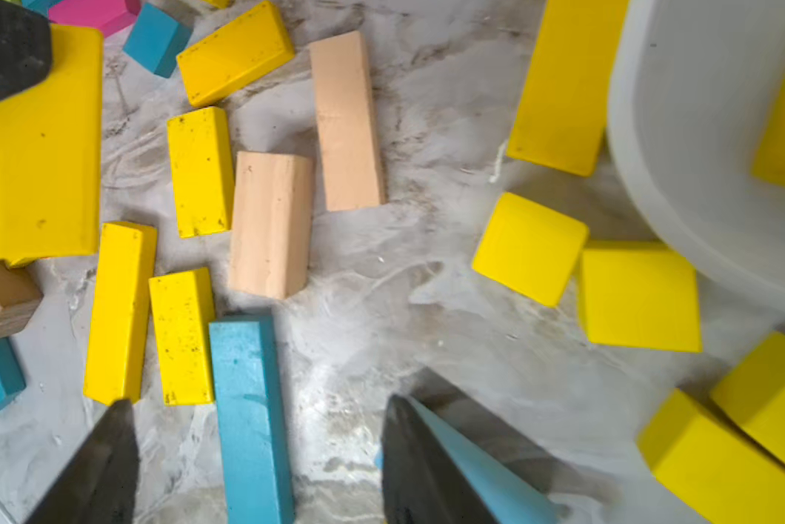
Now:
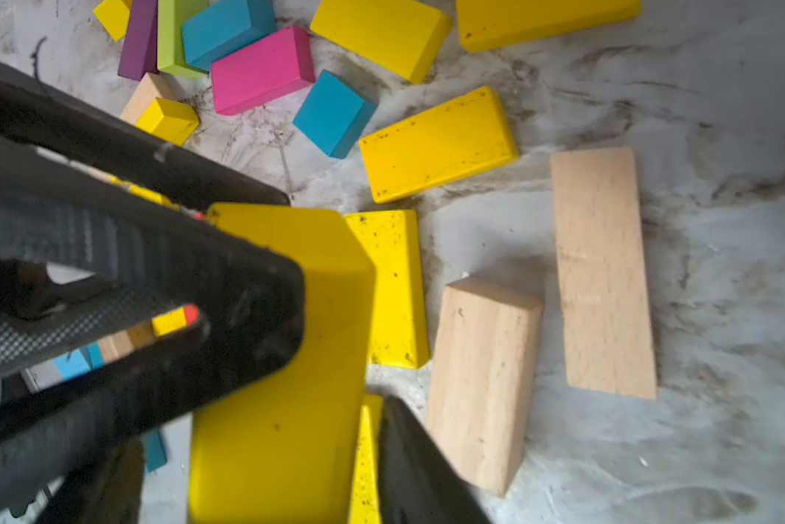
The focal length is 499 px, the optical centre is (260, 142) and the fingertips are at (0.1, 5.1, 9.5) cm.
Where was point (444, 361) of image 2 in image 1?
[240, 209]
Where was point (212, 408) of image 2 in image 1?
out of view
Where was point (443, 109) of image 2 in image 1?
[236, 22]
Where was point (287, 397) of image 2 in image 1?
[48, 112]
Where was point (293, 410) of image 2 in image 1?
[53, 122]
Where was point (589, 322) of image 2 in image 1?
[338, 162]
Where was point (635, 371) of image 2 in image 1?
[366, 188]
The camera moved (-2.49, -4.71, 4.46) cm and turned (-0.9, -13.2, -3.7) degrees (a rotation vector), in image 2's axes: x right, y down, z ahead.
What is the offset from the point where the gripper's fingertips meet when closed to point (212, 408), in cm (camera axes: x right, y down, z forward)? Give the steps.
Same point in image 1: out of view, so can't triangulate
Depth ≈ 7.8 cm
Right of the camera ≈ -0.8 cm
Down from the camera ≈ 3.9 cm
From the fingertips = (right, down, depth) - fingertips = (-0.8, 3.9, 7.8) - (0.1, 5.1, 9.5) = (-0.9, -1.2, -1.7) cm
Between the fingers? maybe
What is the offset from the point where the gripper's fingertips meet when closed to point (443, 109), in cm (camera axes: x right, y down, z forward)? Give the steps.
Same point in image 1: (236, 22)
Lens distortion: small, but non-square pixels can throw off triangulation
Depth ≈ 20.4 cm
Right of the camera ≈ 7.5 cm
Down from the camera ≈ -1.2 cm
From the fingertips = (right, down, depth) - fingertips = (7.5, -1.2, 20.4) - (0.1, 5.1, 9.5) = (7.4, -6.3, 10.9) cm
Between the fingers? no
